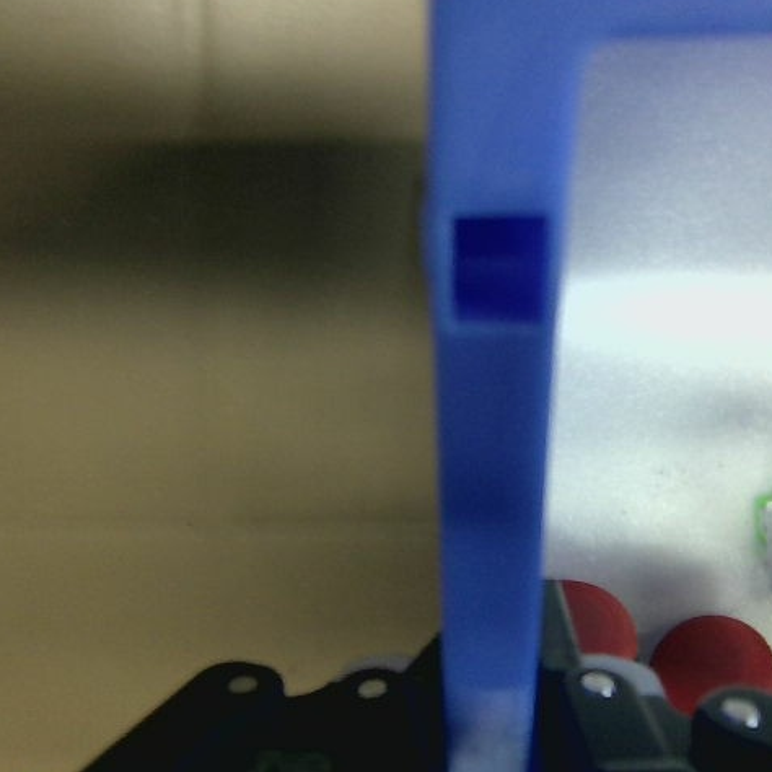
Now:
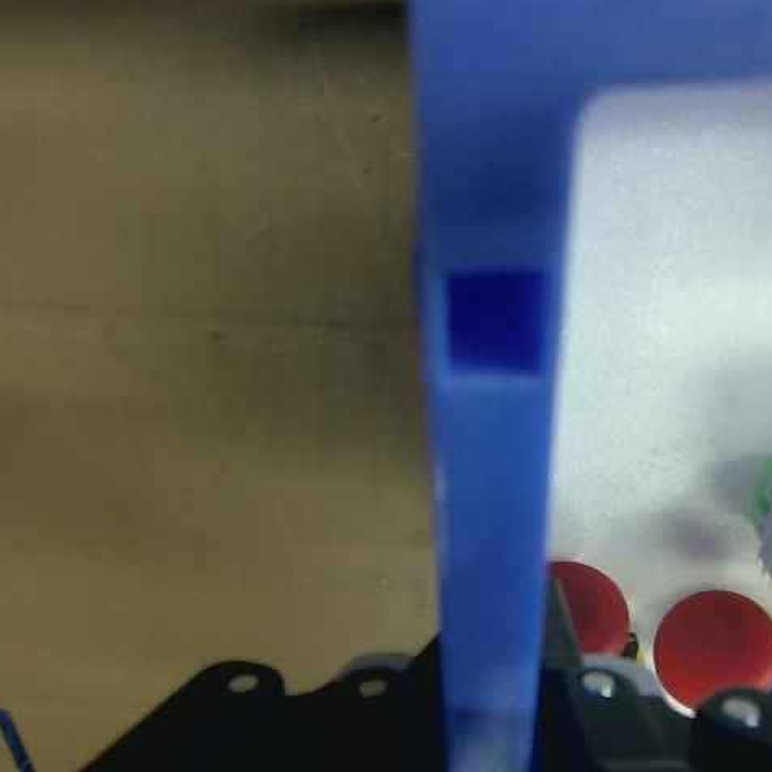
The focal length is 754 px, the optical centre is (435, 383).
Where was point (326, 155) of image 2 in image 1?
hidden
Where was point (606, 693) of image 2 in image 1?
on the gripper
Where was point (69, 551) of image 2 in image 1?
hidden
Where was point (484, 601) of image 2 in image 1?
moved
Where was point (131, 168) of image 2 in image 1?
hidden
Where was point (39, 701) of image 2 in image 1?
out of view
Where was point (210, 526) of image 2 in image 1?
hidden
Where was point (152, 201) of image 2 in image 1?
hidden
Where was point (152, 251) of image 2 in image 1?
hidden
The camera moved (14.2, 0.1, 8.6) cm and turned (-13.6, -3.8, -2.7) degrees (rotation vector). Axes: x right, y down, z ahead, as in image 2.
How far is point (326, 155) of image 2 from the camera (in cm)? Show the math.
Match in image 1: hidden, so can't triangulate
Depth ≈ 24.4 cm
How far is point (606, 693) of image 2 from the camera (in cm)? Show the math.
Match in image 1: it moves with the camera, so can't triangulate
Depth ≈ 10.7 cm
